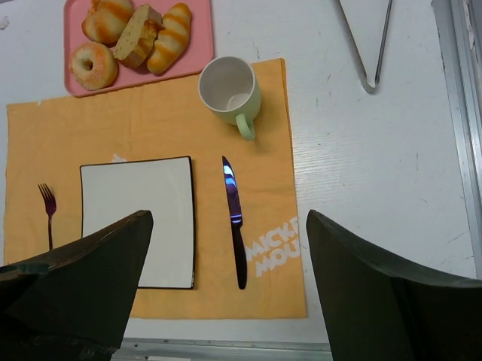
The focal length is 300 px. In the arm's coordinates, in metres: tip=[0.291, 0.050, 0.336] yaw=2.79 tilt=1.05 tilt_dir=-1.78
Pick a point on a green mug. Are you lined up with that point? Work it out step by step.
Green mug: pixel (228, 86)
Spot straight below the gripper: (286, 224)
Offset right in the image ≈ -0.080 m
Offset up in the image ≈ 0.208 m
Image right, in the arm's axes = (cos(yaw), sin(yaw)) = (cos(2.79), sin(2.79)) = (-0.939, 0.344)
Image up, in the arm's axes = (-sin(yaw), cos(yaw)) = (-0.344, -0.939)
Move = offset right × image right + offset up × image up = -0.080 × (-0.939, 0.344) + 0.208 × (-0.344, -0.939) = (0.004, -0.223) m
Goal = tip + move = (0.291, 0.050) + (0.004, -0.223) = (0.295, -0.173) m
Distance to move = √(0.004² + (-0.223)²) = 0.223 m
Lined up (within 0.02 m)? 0.223 ≥ 0.02, so no
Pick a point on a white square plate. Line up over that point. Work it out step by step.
White square plate: pixel (117, 189)
Spot straight below the gripper: (286, 224)
Offset right in the image ≈ -0.290 m
Offset up in the image ≈ 0.058 m
Image right, in the arm's axes = (cos(yaw), sin(yaw)) = (cos(2.79), sin(2.79)) = (-0.939, 0.344)
Image up, in the arm's axes = (-sin(yaw), cos(yaw)) = (-0.344, -0.939)
Move = offset right × image right + offset up × image up = -0.290 × (-0.939, 0.344) + 0.058 × (-0.344, -0.939) = (0.252, -0.154) m
Goal = tip + move = (0.291, 0.050) + (0.252, -0.154) = (0.543, -0.104) m
Distance to move = √(0.252² + (-0.154)²) = 0.295 m
Lined up before moving (within 0.02 m)? 0.295 ≥ 0.02, so no
